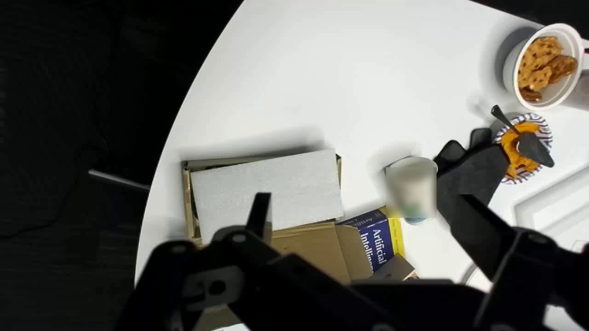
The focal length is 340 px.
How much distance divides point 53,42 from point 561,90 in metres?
1.39

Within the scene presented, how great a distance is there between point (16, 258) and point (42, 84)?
670mm

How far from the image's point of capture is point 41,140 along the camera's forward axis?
1168 millimetres

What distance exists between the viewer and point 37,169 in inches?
47.03

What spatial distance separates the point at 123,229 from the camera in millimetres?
1344

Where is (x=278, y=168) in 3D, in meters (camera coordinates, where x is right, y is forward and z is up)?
(-0.030, 0.540, -0.002)

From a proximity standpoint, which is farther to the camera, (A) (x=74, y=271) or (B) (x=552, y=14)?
(A) (x=74, y=271)

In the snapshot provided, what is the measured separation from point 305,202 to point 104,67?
981 mm

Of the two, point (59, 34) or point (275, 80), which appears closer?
point (275, 80)

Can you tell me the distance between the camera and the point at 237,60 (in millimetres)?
529

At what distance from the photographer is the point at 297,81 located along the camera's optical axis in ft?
1.85

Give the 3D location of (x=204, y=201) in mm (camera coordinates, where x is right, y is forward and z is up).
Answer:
(-143, 522, -54)

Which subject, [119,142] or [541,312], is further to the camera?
[119,142]

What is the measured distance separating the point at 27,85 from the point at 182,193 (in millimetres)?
928

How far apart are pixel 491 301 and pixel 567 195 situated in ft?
3.07

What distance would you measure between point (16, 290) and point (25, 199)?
0.39 metres

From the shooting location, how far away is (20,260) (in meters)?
1.28

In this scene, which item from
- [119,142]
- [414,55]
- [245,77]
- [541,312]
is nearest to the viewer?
[541,312]

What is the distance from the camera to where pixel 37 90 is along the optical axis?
3.668ft

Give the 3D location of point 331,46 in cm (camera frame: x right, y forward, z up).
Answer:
(5.7, 56.3, 20.1)

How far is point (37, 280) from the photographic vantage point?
1319mm

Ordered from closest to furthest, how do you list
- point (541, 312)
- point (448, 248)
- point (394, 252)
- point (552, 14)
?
point (541, 312) → point (394, 252) → point (448, 248) → point (552, 14)

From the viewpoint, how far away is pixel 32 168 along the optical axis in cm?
119.0
